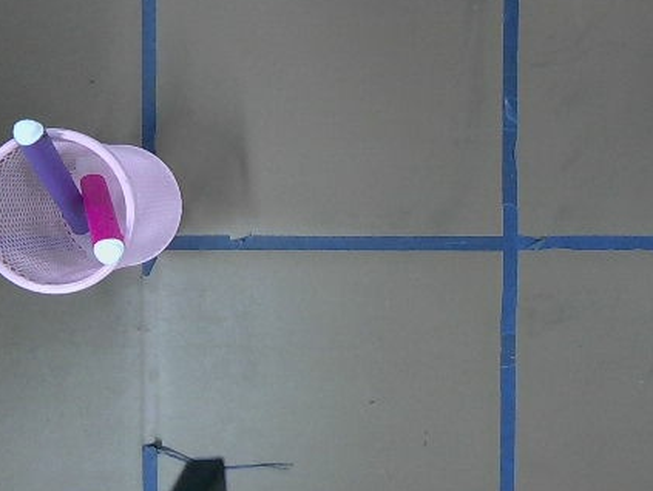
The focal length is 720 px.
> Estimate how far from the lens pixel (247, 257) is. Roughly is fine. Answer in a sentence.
Along the camera's viewing axis, pixel (247, 257) is 50 centimetres out.
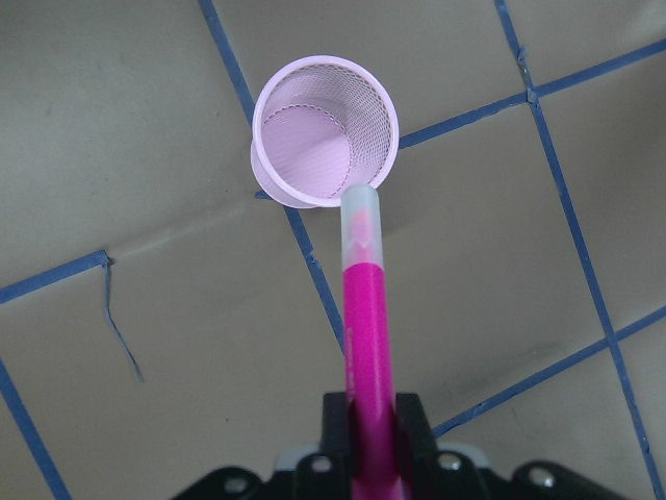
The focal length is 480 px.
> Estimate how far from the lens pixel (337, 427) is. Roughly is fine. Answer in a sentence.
Along the camera's viewing axis, pixel (337, 427) is 13 centimetres out.
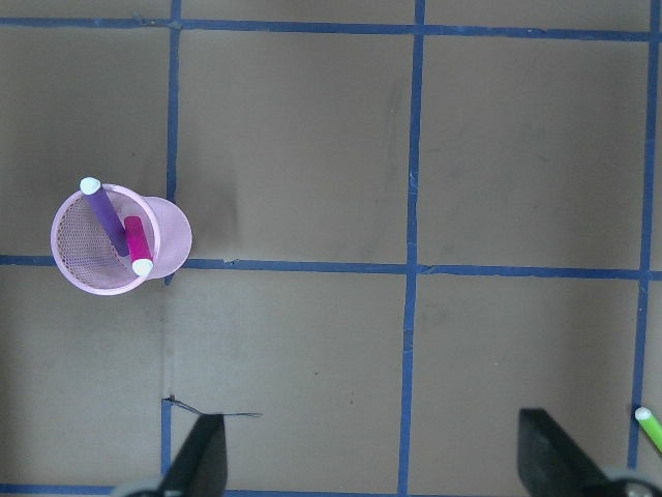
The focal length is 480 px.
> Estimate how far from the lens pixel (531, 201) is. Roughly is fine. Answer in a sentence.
Along the camera's viewing axis, pixel (531, 201) is 49 centimetres out.
